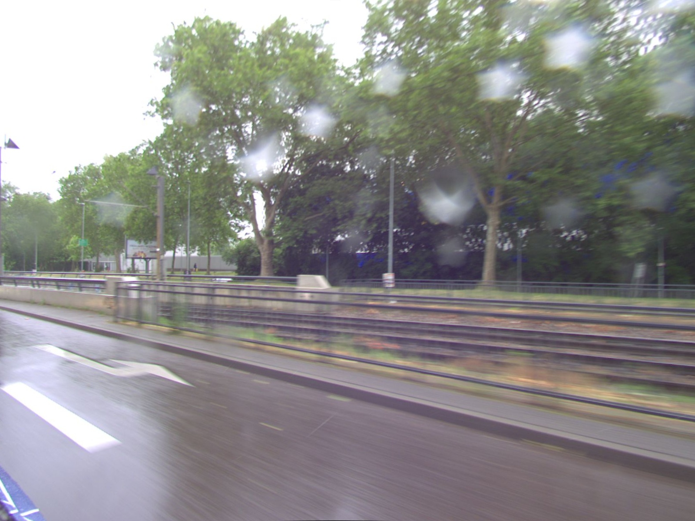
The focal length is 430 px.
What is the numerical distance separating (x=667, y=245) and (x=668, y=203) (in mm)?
3356

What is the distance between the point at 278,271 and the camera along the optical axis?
171ft

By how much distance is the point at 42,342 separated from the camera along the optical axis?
8.64 meters

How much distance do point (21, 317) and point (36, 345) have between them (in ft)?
20.4

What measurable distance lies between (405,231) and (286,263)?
1606 centimetres

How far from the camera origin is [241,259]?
179 feet

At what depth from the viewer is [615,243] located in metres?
30.4

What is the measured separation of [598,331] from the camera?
11383mm

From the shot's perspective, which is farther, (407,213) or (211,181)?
(407,213)

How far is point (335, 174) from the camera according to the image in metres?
43.9

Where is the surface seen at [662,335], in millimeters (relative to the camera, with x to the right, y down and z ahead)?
(7632, 1760, 10678)

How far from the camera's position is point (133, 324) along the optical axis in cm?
1039

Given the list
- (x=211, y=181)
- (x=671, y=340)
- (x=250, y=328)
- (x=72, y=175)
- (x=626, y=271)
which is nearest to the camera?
(x=671, y=340)

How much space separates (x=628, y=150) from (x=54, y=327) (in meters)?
26.1

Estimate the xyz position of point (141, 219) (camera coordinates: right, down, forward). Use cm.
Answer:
(-2071, -398, 4313)

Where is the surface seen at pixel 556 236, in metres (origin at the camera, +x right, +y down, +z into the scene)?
(17.71, -1.99, 37.18)

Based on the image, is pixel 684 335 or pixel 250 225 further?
pixel 250 225

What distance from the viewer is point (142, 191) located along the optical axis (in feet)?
147

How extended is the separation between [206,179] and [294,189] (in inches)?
397

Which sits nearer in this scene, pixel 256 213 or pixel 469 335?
pixel 469 335

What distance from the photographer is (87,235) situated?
234 feet

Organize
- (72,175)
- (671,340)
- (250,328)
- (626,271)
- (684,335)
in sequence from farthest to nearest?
(72,175) → (626,271) → (250,328) → (684,335) → (671,340)

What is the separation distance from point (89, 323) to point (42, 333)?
0.96 metres
